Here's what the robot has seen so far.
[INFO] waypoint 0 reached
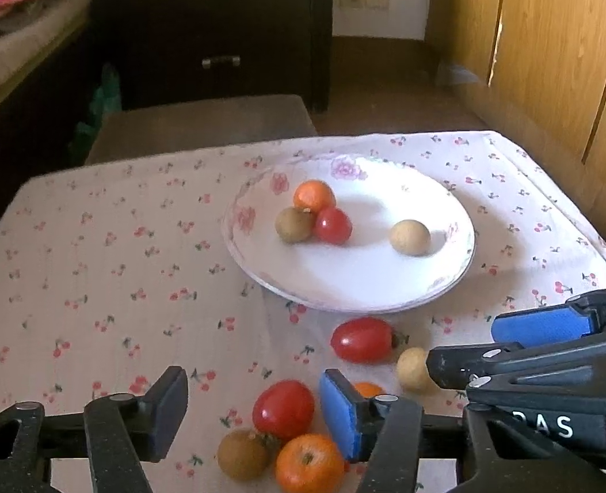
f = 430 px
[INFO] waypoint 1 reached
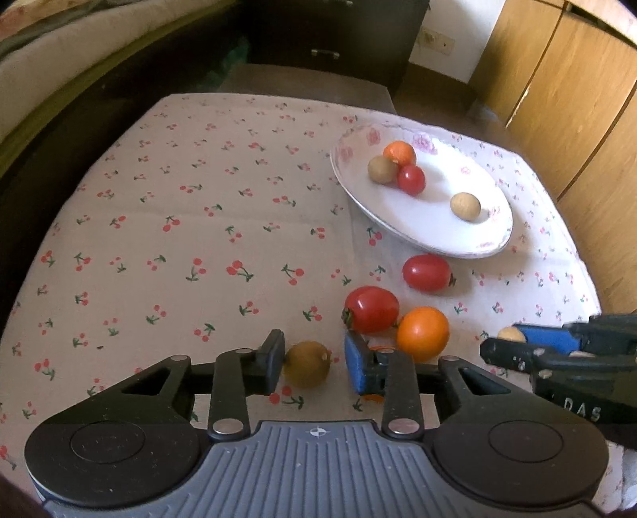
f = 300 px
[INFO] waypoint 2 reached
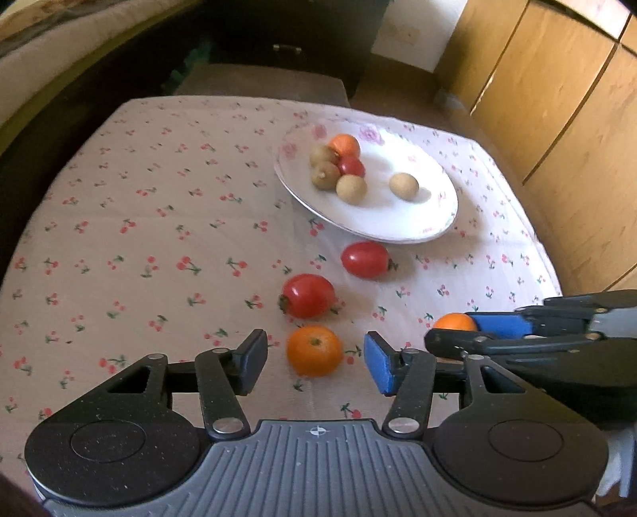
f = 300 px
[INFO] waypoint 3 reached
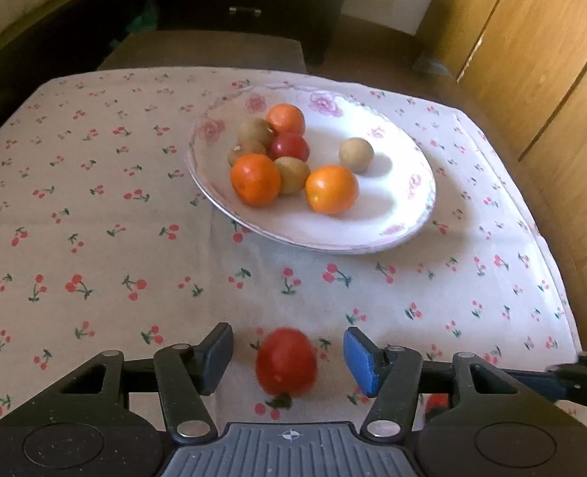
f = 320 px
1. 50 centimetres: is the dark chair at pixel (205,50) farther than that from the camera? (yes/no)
no
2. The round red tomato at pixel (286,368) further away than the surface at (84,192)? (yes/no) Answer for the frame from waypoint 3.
no
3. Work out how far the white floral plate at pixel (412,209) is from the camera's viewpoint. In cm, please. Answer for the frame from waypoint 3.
21.8 centimetres
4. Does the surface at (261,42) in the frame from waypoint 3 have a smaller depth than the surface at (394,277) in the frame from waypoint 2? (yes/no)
no
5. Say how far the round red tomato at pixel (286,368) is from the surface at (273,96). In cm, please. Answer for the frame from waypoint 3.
23.1 centimetres
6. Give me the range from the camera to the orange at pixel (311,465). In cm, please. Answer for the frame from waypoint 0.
18.6 centimetres
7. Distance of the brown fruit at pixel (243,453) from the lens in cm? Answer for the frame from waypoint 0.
19.1 centimetres
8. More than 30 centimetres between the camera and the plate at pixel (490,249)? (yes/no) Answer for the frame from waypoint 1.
no
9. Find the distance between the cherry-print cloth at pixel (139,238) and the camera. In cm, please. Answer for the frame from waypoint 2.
20.6 centimetres
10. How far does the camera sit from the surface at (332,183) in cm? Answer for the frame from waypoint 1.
26.9 centimetres
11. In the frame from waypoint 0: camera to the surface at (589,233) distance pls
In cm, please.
36.1 centimetres
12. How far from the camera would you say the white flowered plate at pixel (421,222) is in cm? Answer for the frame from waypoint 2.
27.0 centimetres
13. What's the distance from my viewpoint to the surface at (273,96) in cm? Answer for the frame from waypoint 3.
27.1 centimetres
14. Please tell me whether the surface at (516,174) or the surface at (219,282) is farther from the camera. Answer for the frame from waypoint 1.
the surface at (516,174)
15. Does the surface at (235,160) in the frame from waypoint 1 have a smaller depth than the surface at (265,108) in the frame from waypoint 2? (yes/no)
yes
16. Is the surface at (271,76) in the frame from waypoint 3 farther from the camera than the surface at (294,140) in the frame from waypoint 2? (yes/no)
yes
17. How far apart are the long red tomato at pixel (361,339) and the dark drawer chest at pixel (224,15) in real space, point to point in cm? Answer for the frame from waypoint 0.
91.4 centimetres
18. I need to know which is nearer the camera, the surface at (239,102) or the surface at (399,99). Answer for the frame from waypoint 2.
the surface at (239,102)
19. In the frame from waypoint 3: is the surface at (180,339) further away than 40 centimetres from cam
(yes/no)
no
